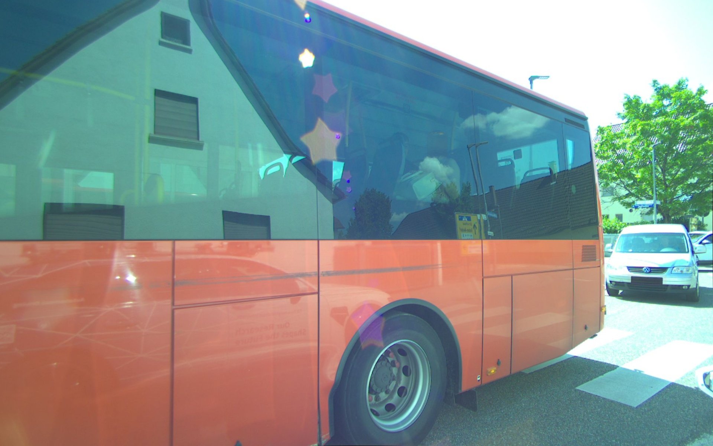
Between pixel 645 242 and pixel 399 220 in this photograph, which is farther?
pixel 645 242

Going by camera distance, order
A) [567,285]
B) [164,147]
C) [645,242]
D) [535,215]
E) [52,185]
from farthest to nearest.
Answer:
[645,242]
[567,285]
[535,215]
[164,147]
[52,185]

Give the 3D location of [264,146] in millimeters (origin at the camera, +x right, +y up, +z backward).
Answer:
(-521, 419, -2023)

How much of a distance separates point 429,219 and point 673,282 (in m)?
8.82

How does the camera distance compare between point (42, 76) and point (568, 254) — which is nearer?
point (42, 76)

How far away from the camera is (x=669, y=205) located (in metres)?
21.8

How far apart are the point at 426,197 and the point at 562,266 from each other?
76.0 inches

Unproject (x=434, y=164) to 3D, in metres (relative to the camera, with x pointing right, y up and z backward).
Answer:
(0.69, 0.53, -3.34)

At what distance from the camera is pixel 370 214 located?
93.3 inches

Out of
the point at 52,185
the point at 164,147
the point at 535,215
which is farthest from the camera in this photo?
the point at 535,215

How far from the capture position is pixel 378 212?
2507 mm

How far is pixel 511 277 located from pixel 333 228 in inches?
75.1

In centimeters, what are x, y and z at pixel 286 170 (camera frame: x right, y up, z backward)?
(-42, 30, -208)

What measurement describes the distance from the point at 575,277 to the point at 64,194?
14.3ft

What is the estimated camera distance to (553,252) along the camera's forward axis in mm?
3693

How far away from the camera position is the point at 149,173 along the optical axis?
1624 millimetres

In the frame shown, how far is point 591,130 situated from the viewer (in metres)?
4.59

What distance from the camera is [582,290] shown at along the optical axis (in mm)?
4032

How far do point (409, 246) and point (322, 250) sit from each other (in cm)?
66

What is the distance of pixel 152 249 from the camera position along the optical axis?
62.9 inches

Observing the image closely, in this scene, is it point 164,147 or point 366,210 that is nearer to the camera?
point 164,147

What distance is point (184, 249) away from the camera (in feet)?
5.49

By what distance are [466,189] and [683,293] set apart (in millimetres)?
8902
